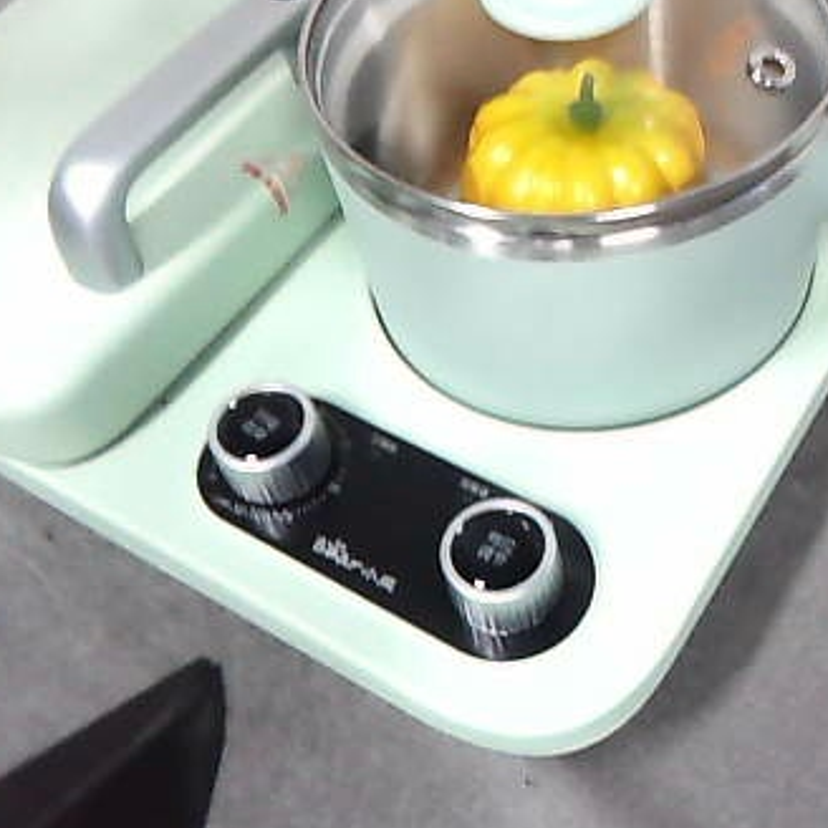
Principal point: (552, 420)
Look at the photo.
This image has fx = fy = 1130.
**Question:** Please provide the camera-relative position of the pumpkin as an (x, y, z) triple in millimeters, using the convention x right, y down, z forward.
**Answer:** (10, -88, 355)

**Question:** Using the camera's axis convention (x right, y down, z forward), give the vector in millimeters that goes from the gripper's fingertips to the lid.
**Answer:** (4, -139, 179)

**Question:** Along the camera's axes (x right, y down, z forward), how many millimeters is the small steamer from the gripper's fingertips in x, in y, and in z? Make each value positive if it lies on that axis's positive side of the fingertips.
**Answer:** (11, -62, 182)

